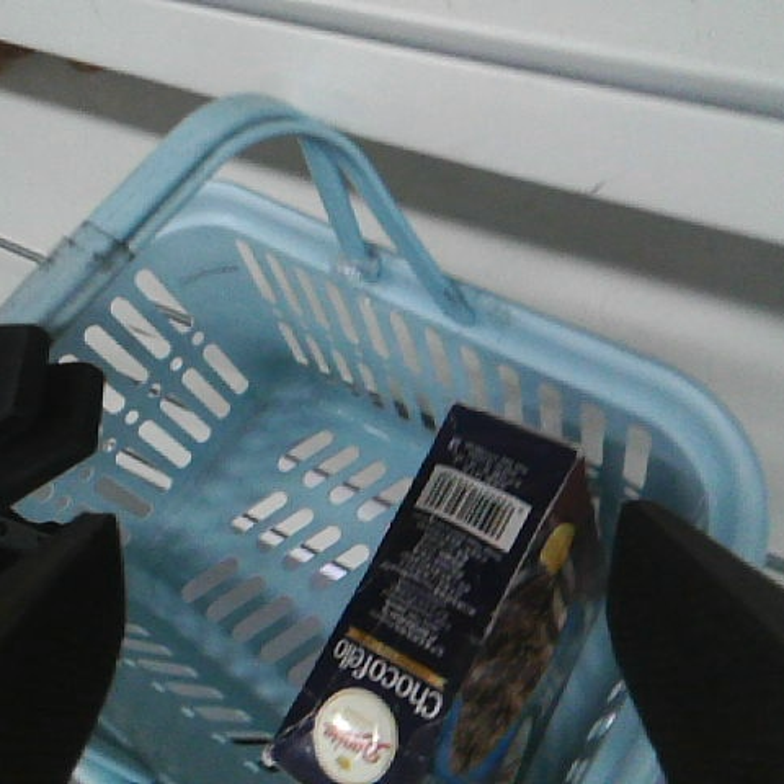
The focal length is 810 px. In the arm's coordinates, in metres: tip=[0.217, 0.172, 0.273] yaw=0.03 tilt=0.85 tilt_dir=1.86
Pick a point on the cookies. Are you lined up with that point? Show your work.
Cookies: pixel (471, 574)
Where the gripper would land if lowered straight down: (472, 652)
Gap right in the image ≈ 0.001 m
Gap up in the image ≈ 0.020 m
Image right, in the arm's axes = (cos(yaw), sin(yaw)) = (cos(0.03), sin(0.03)) = (1.000, 0.030)
Image up, in the arm's axes = (-sin(yaw), cos(yaw)) = (-0.030, 1.000)
Move = gap right × image right + gap up × image up = 0.001 × (1.000, 0.030) + 0.020 × (-0.030, 1.000) = (0.000, 0.020) m
New position = tip + move = (0.217, 0.172) + (0.000, 0.020) = (0.217, 0.192) m
Length of the move = √(0.000² + 0.020²) = 0.02000 m
Lined up (within 0.02 m)? 0.02000 ≥ 0.02, so no
